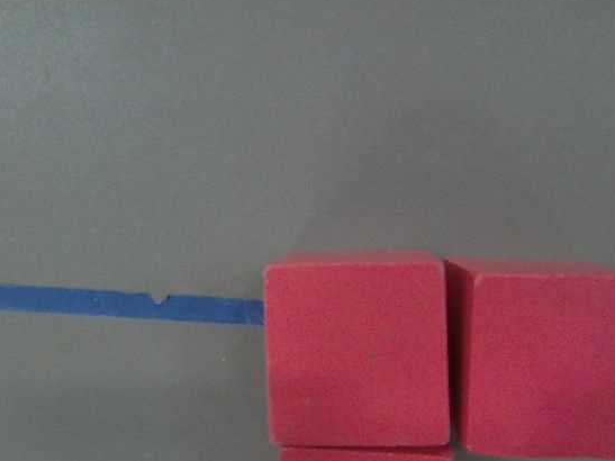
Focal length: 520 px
Along the viewing direction, how far away is pixel (224, 276)?
1. 0.046 metres
2. 0.120 metres
3. 0.074 metres
4. 0.194 metres
4
what's the real distance pixel (568, 441) to pixel (527, 428)
1. 0.011 metres
2. 0.087 metres
3. 0.044 metres
4. 0.022 metres
1
How far does pixel (431, 15) sit from pixel (224, 276)?
1. 0.261 metres
2. 0.119 metres
3. 0.025 metres
4. 0.055 metres
2
the depth at pixel (568, 441)?
1. 0.234 metres
2. 0.686 metres
3. 0.137 metres
4. 0.401 metres
3
How far into the scene is pixel (409, 134), counting from the camera?
1. 0.087 metres
2. 0.187 metres
2
What distance is pixel (576, 209) from the camera at?
1. 0.090 metres
2. 0.183 metres
2
How far is pixel (527, 428) from where the picture was taken?
1. 0.231 metres
2. 0.138 metres
2
